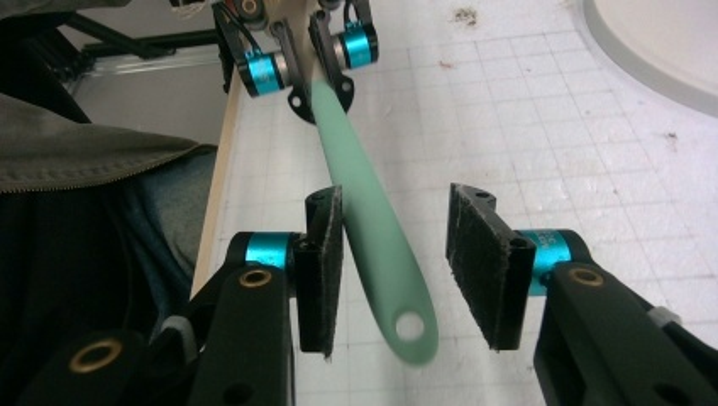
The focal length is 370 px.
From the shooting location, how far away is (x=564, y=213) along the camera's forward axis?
187 mm

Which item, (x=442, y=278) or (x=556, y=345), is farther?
(x=442, y=278)

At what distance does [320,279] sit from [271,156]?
17.0cm

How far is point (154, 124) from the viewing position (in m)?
1.165

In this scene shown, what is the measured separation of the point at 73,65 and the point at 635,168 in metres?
1.681

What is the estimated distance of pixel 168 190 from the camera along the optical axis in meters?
0.327

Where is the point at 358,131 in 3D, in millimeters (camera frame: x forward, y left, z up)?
(231, 1, 45)

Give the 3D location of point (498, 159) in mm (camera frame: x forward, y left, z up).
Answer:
(207, -79, 24)

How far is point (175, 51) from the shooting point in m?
1.346

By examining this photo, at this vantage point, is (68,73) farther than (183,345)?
Yes

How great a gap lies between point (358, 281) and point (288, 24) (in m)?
0.118

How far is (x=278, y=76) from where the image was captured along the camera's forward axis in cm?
14.2

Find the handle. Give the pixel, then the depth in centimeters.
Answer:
(364, 217), 9.6 centimeters

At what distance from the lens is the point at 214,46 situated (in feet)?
4.386

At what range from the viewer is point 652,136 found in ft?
0.667

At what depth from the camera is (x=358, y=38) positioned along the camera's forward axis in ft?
0.465

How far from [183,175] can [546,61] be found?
1.014 ft

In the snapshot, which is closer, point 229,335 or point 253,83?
point 229,335
